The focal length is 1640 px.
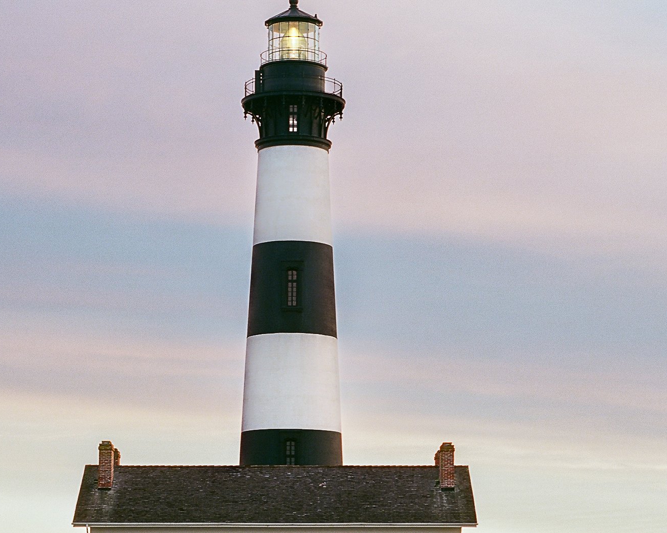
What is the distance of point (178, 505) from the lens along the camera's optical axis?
51.2 m

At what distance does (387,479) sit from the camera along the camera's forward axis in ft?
172

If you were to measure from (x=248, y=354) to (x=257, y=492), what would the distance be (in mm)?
4957

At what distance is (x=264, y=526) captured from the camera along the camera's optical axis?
50563mm

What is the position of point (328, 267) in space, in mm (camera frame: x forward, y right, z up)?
(54709, -156, -25)

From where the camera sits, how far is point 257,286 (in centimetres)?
5440

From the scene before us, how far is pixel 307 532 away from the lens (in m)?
50.7

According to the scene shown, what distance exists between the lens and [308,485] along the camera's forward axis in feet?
170

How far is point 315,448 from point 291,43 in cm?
1410

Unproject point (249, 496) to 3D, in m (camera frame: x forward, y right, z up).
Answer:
(51.32, -2.64, -7.20)

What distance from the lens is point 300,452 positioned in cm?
5348

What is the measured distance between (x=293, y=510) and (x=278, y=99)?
14.2 meters

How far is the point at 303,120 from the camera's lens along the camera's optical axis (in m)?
55.8

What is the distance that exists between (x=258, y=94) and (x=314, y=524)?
1508cm

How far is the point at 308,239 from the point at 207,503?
9416mm

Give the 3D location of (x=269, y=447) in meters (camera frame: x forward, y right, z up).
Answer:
(53.57, -2.09, -5.90)

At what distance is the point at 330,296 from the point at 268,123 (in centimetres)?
648

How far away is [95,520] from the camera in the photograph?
1992 inches
